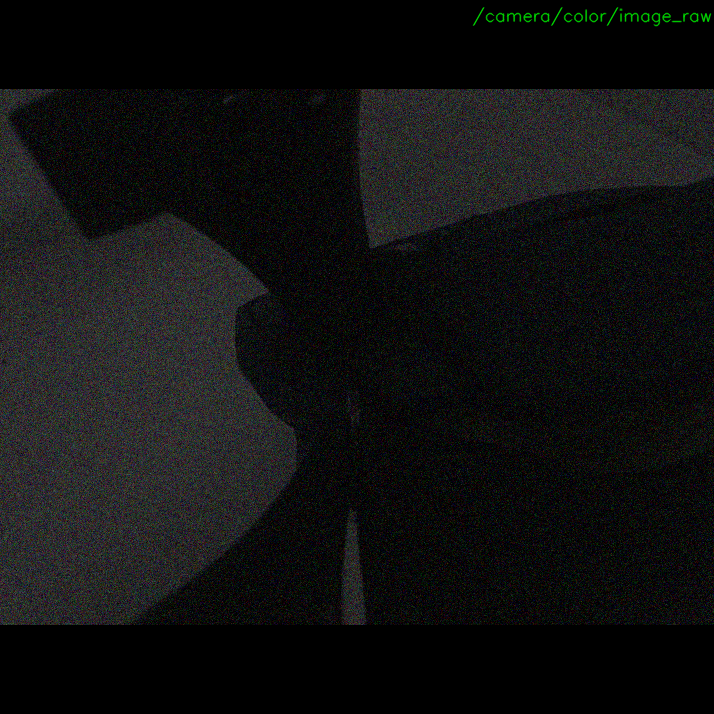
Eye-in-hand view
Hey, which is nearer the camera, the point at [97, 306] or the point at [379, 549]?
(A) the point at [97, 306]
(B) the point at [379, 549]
B
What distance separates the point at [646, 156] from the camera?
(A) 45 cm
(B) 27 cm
A
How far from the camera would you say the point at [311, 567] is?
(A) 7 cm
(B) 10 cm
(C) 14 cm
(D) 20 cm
A
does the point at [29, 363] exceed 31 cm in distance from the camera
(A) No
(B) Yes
B
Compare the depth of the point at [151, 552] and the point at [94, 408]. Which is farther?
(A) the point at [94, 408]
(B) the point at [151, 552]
A
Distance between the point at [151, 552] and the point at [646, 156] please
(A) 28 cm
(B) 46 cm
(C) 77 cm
B
